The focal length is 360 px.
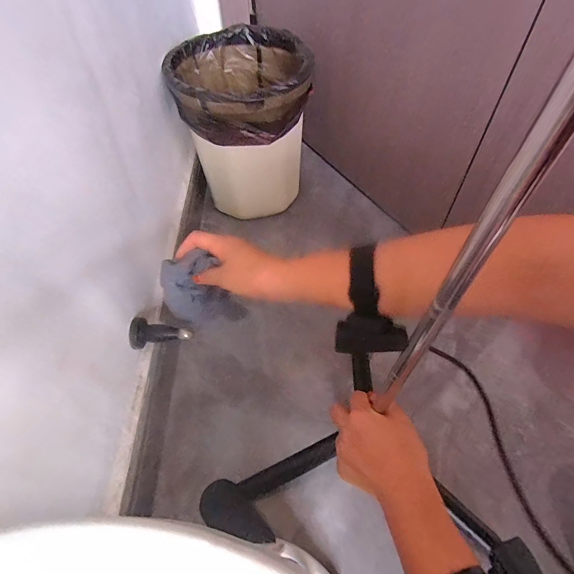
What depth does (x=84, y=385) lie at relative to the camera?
0.364 m

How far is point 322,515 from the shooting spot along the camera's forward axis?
0.478 metres

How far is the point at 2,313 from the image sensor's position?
0.273 metres

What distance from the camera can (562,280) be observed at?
0.253 metres

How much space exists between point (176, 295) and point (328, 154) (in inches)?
26.42

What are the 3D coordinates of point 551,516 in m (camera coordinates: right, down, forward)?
(0.360, 0.312, 0.488)

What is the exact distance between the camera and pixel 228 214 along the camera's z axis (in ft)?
2.680

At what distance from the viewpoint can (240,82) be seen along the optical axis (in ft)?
2.550

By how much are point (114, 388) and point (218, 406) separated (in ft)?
0.631

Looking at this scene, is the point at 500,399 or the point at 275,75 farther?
the point at 275,75

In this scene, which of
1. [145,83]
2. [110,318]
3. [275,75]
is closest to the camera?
[110,318]

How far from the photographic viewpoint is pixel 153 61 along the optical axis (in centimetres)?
60.5

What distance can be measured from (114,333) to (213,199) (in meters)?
0.477

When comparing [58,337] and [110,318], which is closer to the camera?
[58,337]

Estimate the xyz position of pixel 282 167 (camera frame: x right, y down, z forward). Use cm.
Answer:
(-1.0, -24.9, 74.4)

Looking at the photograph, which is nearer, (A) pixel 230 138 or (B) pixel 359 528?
(B) pixel 359 528

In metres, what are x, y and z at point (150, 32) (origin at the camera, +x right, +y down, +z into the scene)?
(-0.227, -0.423, 0.596)

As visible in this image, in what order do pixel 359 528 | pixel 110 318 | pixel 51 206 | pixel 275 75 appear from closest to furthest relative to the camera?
pixel 51 206 < pixel 110 318 < pixel 359 528 < pixel 275 75

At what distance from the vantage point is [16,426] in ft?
0.896

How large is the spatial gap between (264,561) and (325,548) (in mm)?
456

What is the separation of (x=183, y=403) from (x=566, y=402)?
0.601m

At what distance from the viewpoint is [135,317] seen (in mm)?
485

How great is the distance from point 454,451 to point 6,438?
534 mm
